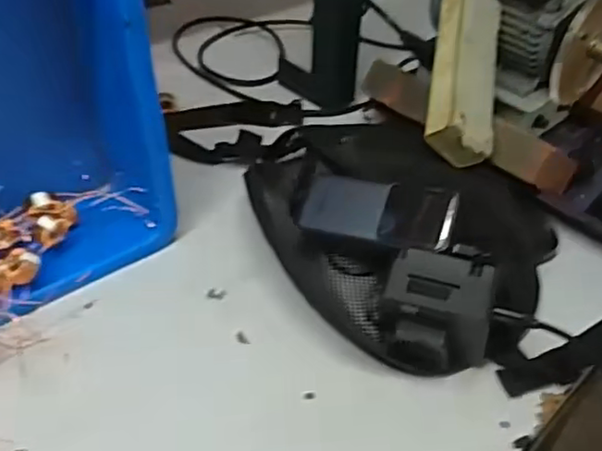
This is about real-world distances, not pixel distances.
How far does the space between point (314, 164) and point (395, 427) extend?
24.1 centimetres

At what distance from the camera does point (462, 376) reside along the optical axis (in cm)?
44.3

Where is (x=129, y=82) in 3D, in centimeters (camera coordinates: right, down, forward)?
(-11.7, -10.0, 44.7)

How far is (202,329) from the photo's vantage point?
1.588 ft

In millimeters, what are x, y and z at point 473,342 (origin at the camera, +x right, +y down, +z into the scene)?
(119, 81, 417)

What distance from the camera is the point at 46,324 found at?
472 millimetres

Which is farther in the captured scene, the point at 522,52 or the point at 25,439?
the point at 522,52

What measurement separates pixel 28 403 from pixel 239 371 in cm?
13.5

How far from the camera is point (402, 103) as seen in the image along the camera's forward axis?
23.67 inches

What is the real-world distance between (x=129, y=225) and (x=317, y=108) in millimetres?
263

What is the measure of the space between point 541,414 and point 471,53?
12.08 inches

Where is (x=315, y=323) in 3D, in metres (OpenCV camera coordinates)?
(0.013, 0.075, 0.482)

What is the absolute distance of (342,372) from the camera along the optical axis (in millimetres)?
447

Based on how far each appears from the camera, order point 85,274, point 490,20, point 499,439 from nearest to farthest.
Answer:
point 499,439 < point 85,274 < point 490,20

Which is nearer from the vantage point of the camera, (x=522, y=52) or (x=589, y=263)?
(x=589, y=263)

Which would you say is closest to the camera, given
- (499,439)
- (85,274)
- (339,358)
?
(499,439)

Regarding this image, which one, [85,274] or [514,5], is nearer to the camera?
[85,274]

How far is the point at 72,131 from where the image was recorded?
1.702 feet

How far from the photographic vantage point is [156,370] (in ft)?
1.501

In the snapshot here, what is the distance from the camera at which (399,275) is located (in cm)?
42.4

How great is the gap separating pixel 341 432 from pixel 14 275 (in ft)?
0.841

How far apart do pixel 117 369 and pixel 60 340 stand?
1.85 inches

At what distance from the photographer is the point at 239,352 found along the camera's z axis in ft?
1.525
